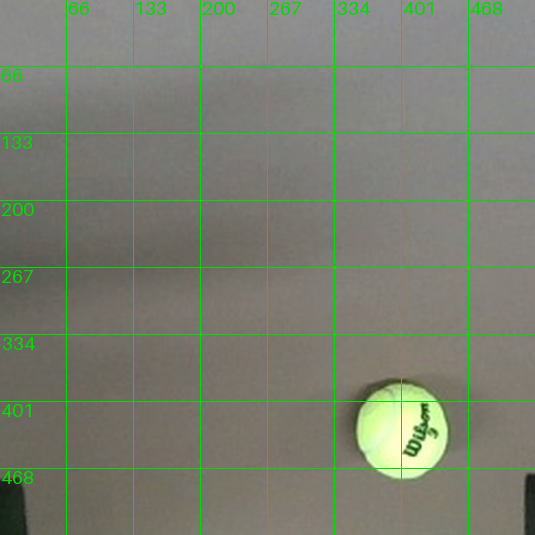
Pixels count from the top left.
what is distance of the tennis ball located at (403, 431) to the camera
0.617 m or so.
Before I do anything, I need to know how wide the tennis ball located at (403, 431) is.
Roughly 0.070 m.
